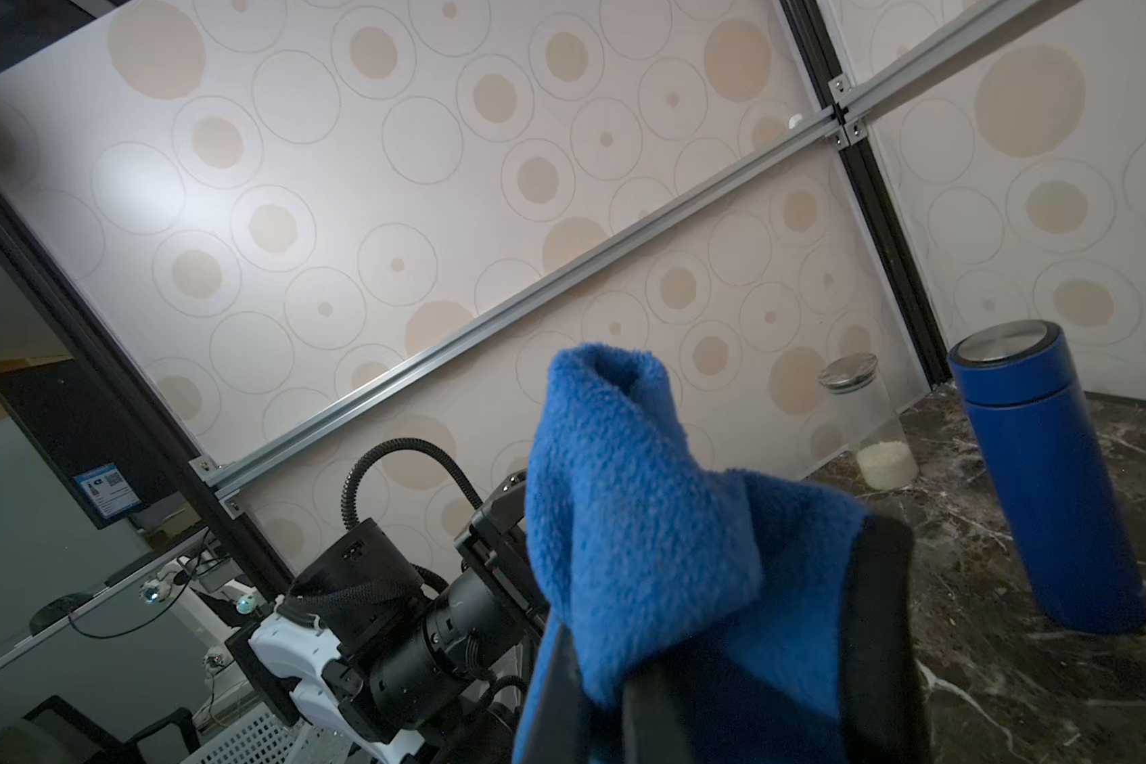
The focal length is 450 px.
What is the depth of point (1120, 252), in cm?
47.3
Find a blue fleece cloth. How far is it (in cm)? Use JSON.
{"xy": [666, 568], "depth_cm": 7.1}
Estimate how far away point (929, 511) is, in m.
0.512
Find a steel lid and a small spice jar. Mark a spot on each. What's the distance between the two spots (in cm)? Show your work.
Steel lid: at (850, 371), depth ≈ 54.9 cm
Small spice jar: at (877, 441), depth ≈ 55.9 cm
Difference across the image ≈ 8.9 cm
Depth difference = 55.9 − 54.9 = 1.0 cm
Total distance = √(difference across the image² + depth difference²) = √(8.9² + 1.0²) = 9.0 cm
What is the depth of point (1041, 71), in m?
0.459
